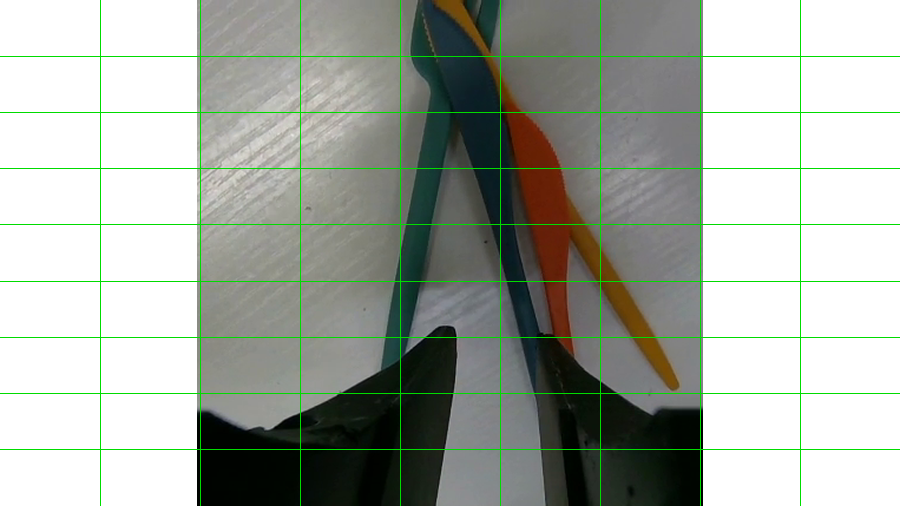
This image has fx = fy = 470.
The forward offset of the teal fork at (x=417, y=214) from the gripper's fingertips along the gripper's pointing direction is 32 millimeters.
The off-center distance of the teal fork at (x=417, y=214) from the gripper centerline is 25 millimeters to the left.
